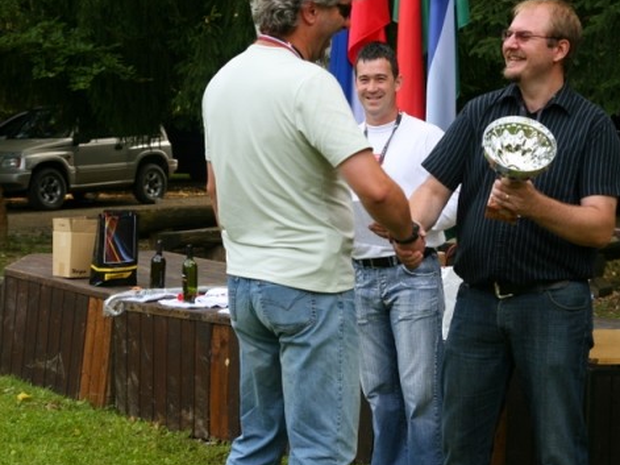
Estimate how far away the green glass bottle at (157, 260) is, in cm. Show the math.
Edge pixels: (159, 239), (157, 288)
True size ≈ 27.3 cm
Size in pixels = √((159 - 157)² + (288 - 239)²) = 49 px
Focal length ≈ 1340 px
Depth = focal length · true size / size in pixels = 1340 · 27.3 / 49 = 746.6 cm
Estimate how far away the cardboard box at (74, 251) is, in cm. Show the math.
Edge pixels: (75, 216), (75, 278)
True size ≈ 35.2 cm
Size in pixels = 278 - 216 = 62 px
Depth = focal length · true size / size in pixels = 1340 · 35.2 / 62 = 760.8 cm
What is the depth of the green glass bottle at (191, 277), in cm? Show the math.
Edge pixels: (190, 244), (190, 302)
True size ≈ 30.3 cm
Size in pixels = 302 - 244 = 58 px
Depth = focal length · true size / size in pixels = 1340 · 30.3 / 58 = 700.0 cm
